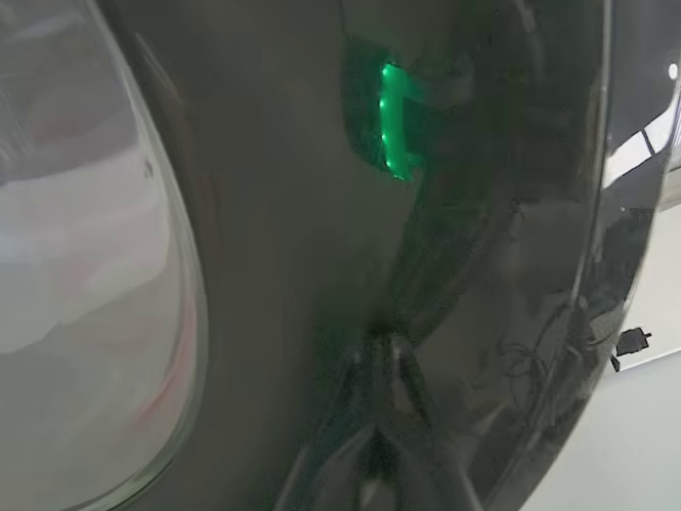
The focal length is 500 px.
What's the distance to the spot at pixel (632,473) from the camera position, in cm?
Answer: approximately 107.5 centimetres
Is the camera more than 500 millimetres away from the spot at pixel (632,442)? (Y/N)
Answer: Y
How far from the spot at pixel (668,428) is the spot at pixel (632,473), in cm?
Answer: approximately 13.3 centimetres
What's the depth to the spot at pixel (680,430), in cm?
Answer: approximately 105.8 centimetres
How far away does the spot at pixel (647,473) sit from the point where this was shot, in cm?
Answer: approximately 106.2 centimetres
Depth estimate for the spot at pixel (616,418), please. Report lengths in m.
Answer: approximately 1.119 metres
